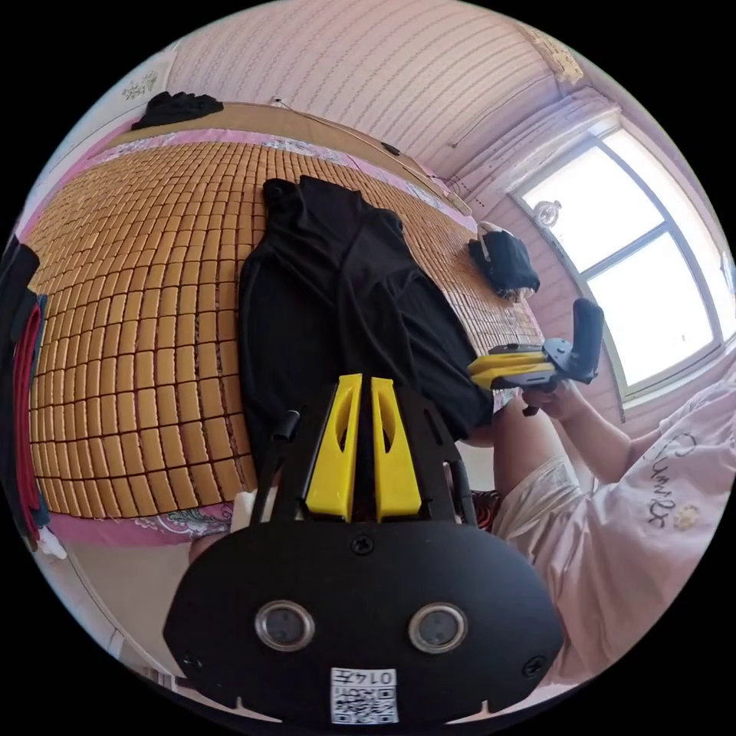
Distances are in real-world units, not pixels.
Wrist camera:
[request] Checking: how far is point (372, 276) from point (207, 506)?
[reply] 41.4 centimetres
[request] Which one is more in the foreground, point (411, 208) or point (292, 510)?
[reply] point (292, 510)
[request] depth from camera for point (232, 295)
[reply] 23.5 centimetres
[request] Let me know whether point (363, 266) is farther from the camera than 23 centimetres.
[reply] yes
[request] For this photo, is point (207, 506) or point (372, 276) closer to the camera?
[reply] point (207, 506)
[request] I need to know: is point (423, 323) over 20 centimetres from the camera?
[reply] yes
